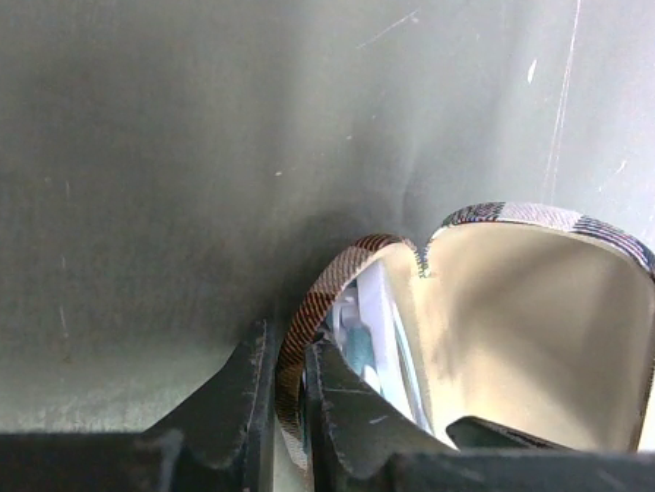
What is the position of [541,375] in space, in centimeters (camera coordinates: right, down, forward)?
(6.2, 3.8, 16.9)

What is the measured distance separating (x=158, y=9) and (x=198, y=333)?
0.236ft

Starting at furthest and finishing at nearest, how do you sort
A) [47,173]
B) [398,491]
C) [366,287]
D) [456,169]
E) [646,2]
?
[646,2], [456,169], [366,287], [47,173], [398,491]

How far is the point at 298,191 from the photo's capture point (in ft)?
0.467

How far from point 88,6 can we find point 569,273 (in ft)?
0.402

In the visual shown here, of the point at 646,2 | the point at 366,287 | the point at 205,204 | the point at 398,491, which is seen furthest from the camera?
the point at 646,2

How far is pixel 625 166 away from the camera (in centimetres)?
28.4

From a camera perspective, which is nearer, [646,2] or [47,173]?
[47,173]

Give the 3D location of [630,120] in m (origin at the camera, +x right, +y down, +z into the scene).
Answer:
(0.137, -0.056, 0.269)

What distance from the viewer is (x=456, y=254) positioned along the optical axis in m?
0.159

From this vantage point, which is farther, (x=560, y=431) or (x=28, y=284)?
(x=560, y=431)

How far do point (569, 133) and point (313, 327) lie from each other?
0.153 metres

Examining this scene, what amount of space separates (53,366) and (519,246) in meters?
0.113

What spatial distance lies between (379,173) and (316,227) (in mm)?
25

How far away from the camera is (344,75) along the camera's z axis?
13.9 centimetres

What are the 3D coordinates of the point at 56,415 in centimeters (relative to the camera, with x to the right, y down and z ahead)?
(-5.8, 3.6, 11.6)

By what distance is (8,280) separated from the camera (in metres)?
0.100

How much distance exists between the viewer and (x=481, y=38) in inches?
6.75

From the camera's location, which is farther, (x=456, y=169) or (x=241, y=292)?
(x=456, y=169)

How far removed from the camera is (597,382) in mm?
154

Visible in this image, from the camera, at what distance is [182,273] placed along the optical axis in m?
0.126

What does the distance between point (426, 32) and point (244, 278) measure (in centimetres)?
8.0

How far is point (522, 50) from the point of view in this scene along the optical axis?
0.188 meters
